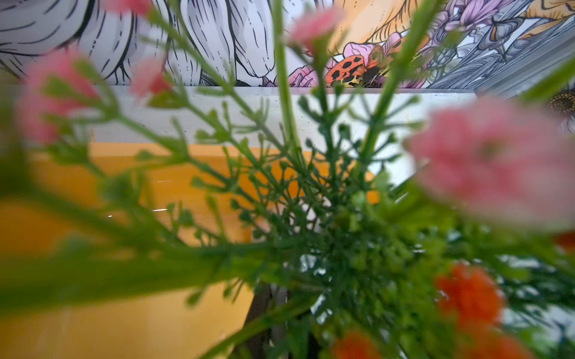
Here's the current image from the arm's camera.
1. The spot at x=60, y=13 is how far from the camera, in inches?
6 inches.
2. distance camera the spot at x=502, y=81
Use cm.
39 centimetres.
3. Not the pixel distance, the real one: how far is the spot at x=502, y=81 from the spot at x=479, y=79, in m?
0.05 metres.
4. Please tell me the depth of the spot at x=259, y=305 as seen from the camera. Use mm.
80 millimetres.
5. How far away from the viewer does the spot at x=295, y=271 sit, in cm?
9 centimetres.
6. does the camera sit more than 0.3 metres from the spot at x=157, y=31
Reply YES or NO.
NO.
